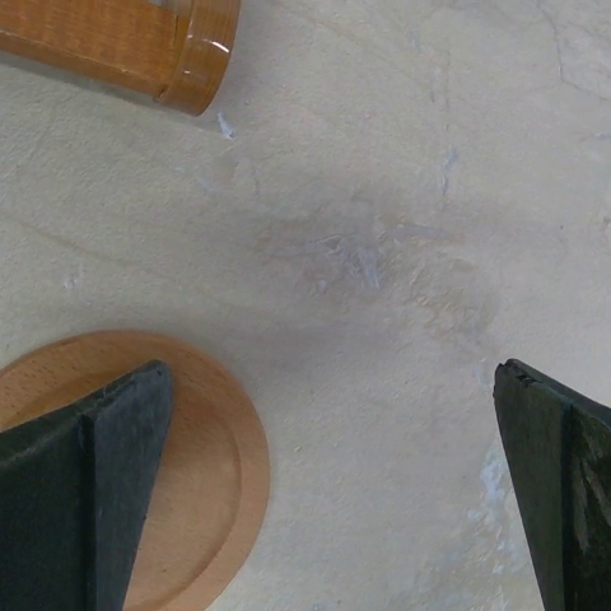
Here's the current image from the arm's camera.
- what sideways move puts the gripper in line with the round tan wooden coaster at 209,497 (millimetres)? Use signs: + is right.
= -36
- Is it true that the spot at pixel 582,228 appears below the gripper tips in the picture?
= no
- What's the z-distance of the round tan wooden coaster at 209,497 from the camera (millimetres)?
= 164
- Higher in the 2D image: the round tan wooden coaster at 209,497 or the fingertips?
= the fingertips
